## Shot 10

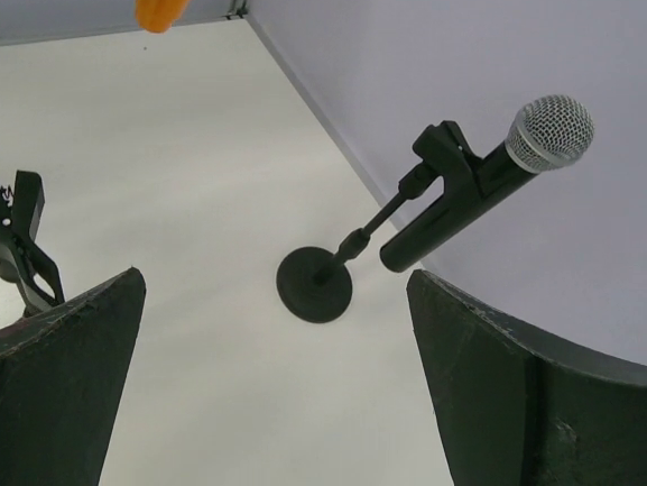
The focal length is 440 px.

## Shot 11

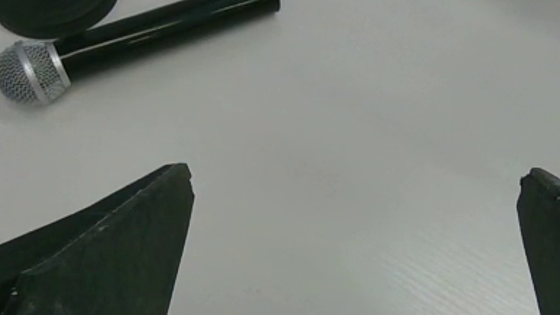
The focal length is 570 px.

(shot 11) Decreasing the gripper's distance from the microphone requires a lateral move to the left.
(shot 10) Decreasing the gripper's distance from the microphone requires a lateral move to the right.
